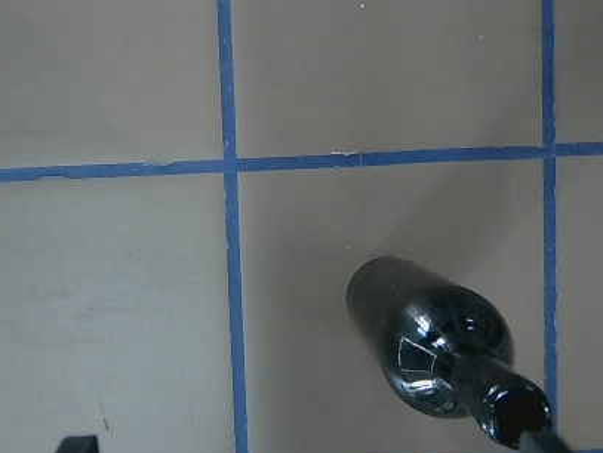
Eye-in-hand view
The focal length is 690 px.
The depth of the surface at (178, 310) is 51.7 cm.
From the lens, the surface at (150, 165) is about 50.4 cm away.
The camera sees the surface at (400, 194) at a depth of 52.2 cm.
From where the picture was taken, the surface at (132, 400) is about 52.1 cm away.
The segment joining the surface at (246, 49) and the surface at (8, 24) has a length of 17.6 cm.
